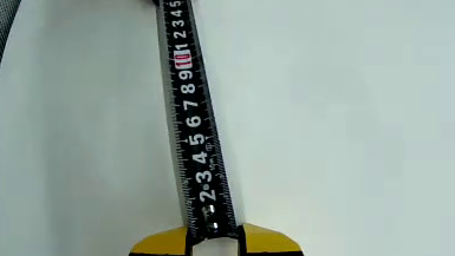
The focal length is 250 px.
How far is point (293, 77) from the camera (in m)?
0.158
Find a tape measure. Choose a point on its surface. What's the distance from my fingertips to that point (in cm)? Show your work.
Where the fingertips would meet: at (225, 225), depth ≈ 12.5 cm
Tape measure: at (196, 150), depth ≈ 12.3 cm
Ahead = object depth − fingertip depth = 12.3 − 12.5 = -0.2 cm
Right of the fingertips ≈ -1.4 cm
Down from the fingertips ≈ -4.2 cm
Distance = √(ahead² + right² + down²) = √((-0.2)² + (-1.4)² + (-4.2)²) = 4.4 cm
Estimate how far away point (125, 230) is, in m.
0.128
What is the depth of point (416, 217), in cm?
12.2
